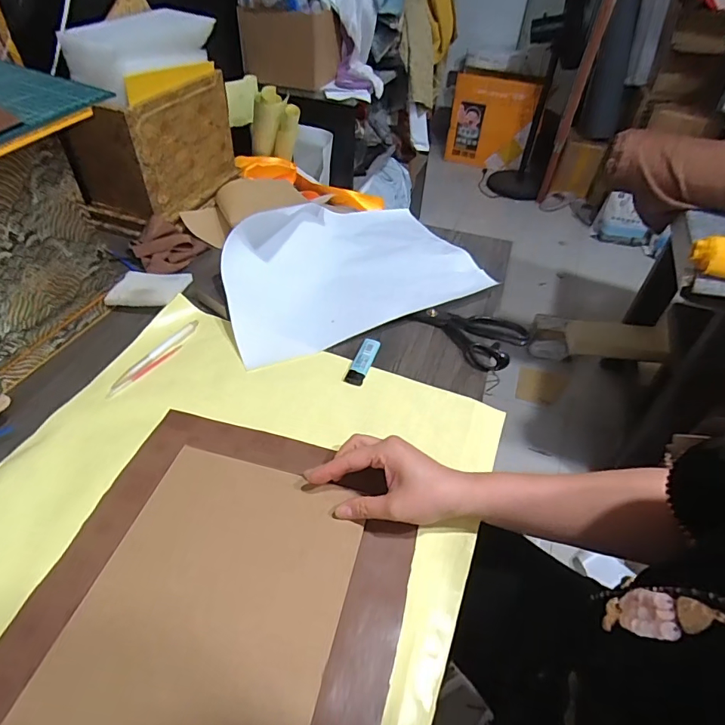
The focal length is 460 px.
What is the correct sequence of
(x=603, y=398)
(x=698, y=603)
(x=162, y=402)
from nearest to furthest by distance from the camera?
1. (x=698, y=603)
2. (x=162, y=402)
3. (x=603, y=398)

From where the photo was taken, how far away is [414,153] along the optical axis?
162.6cm

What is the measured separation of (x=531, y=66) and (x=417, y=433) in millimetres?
2460

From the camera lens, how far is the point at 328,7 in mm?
1022

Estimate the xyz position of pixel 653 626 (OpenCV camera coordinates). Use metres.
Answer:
(0.165, 0.150, 0.259)

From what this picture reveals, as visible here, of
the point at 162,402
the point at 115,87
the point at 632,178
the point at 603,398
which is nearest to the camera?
the point at 162,402

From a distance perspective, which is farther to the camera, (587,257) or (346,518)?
(587,257)

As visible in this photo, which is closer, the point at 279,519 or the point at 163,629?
the point at 163,629

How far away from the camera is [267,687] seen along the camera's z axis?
344mm

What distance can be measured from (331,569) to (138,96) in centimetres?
66.1

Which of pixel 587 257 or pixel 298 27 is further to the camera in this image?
pixel 587 257

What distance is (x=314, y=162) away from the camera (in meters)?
1.179

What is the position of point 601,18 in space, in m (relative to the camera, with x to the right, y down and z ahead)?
(1.020, -1.468, 1.950)

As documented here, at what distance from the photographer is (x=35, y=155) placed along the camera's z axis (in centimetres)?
48.8

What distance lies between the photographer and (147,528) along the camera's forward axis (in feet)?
1.409

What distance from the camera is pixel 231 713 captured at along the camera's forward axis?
331 millimetres

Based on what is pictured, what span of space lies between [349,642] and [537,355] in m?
1.432

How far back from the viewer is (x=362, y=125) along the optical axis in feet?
4.526

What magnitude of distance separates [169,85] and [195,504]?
1.975 feet

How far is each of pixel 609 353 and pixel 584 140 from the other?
4.688 feet

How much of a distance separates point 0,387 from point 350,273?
1.574 ft

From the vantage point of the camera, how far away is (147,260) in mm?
697

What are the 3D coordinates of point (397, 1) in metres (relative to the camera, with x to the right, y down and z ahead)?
(0.086, -0.881, 1.114)
